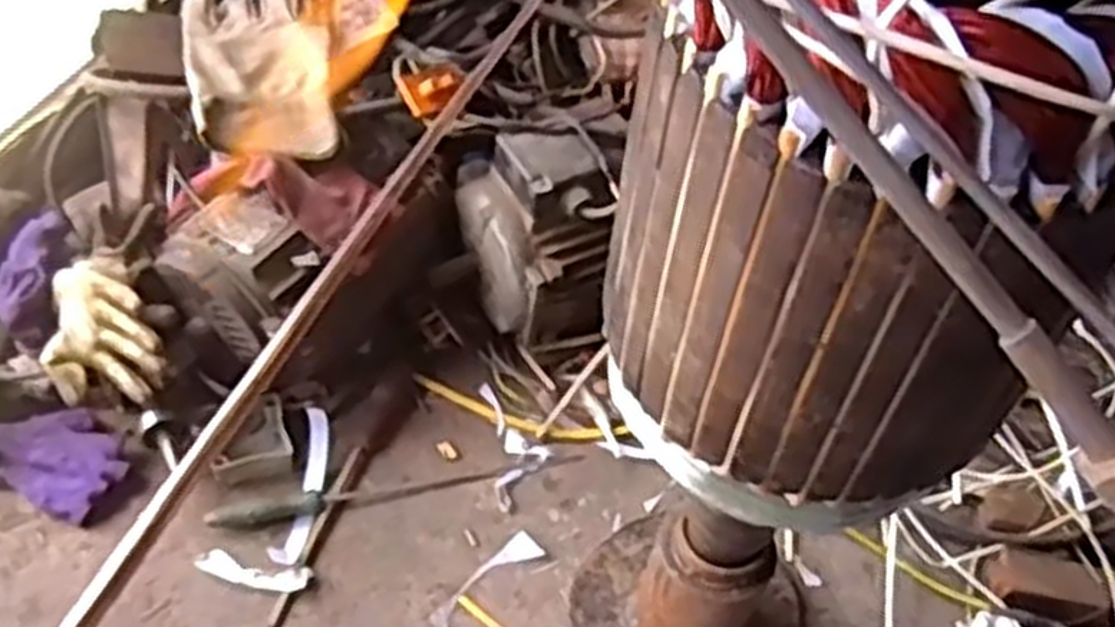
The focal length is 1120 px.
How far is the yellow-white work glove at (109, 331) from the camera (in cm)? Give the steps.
Endpoints: (82, 259), (81, 402)
Physical size ≈ 12.6 cm
Apparent size = √((82 − 81)² + (402 − 259)²) = 143 px
Distance = focal length × physical size / apparent size = 1120 × 12.6 / 143 = 98.7 cm
